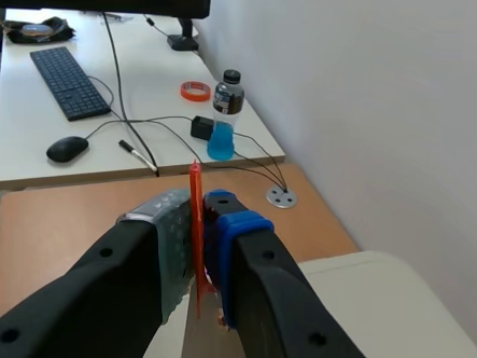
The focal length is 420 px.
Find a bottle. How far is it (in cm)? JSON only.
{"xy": [228, 96], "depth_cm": 94.2}
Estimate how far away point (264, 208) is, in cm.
96.4
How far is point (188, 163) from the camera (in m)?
1.021
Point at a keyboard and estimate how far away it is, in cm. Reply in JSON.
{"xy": [80, 101], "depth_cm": 112.4}
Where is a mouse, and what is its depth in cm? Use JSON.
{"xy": [64, 150], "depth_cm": 95.3}
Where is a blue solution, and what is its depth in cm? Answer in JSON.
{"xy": [221, 147], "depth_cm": 104.6}
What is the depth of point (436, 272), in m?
0.730
